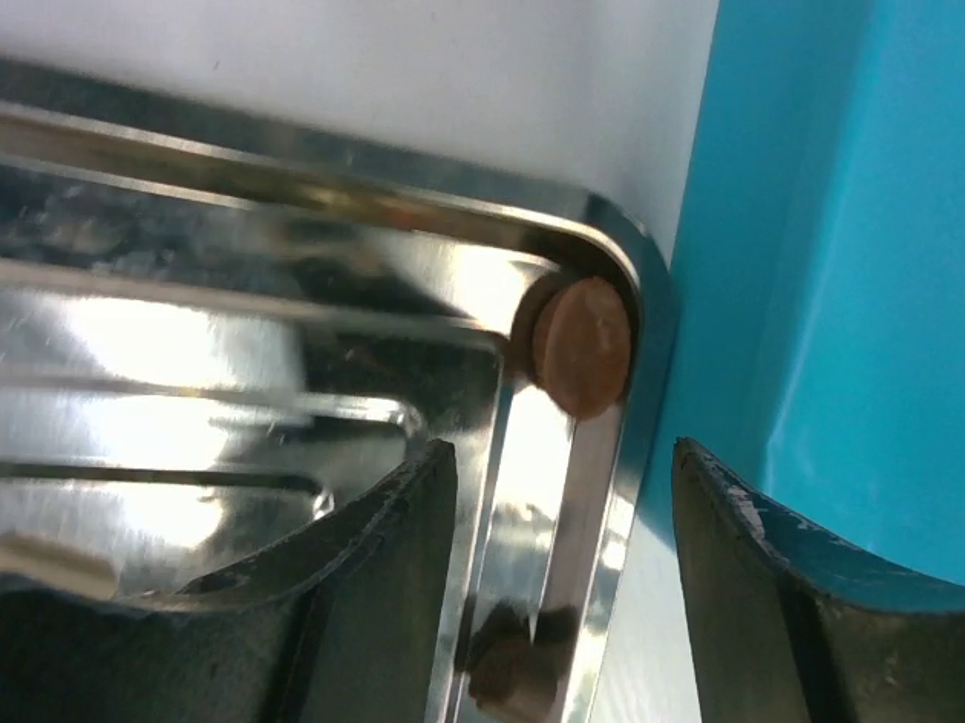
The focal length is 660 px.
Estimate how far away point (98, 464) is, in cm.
15.3
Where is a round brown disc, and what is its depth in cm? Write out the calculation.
Location: (581, 333)
Edges: (582, 281), (582, 418)
Size in the image = 418 - 281 = 137 px
True size ≈ 3.7 cm
Distance = focal length · true size / size in the image = 660 · 3.7 / 137 = 17.8 cm
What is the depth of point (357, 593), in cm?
7.8
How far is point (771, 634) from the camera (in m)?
0.08
